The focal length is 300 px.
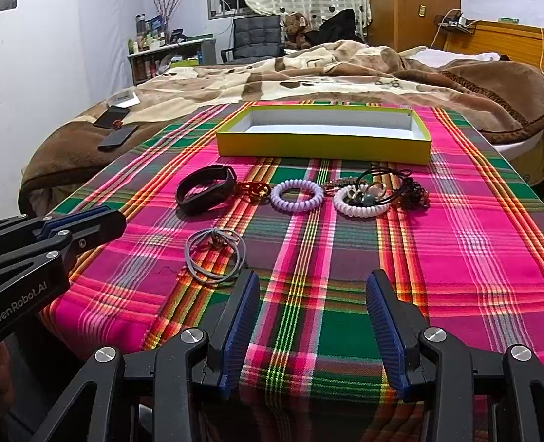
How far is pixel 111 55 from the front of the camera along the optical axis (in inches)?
76.37

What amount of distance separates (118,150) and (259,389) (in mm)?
714

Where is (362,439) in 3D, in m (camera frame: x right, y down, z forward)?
(0.050, 0.136, 0.142)

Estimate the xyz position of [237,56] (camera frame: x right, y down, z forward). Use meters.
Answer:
(-0.356, -1.491, 2.446)

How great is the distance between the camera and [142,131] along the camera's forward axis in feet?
2.407

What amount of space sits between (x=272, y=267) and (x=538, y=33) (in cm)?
167.4

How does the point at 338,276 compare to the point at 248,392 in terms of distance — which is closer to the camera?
the point at 248,392

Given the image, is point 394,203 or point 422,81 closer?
point 394,203

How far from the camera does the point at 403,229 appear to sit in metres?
0.242

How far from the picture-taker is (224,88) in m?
1.025

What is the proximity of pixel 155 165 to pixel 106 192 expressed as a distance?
3.29 inches

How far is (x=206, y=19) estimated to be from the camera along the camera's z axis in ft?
7.866

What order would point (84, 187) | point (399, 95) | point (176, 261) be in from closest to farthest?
point (176, 261) → point (84, 187) → point (399, 95)

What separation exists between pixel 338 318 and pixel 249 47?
2790 mm

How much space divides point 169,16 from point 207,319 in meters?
3.194

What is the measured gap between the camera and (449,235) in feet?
0.738

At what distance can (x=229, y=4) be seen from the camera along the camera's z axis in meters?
2.338

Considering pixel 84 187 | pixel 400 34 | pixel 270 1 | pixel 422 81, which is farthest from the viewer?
pixel 270 1

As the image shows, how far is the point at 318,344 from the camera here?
164 mm

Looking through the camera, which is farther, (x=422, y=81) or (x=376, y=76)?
(x=376, y=76)

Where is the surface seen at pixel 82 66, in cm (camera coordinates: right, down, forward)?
(-140.1, -104.9, 161.0)

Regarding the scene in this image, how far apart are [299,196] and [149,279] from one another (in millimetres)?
166

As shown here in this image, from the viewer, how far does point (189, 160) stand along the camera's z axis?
0.404 metres
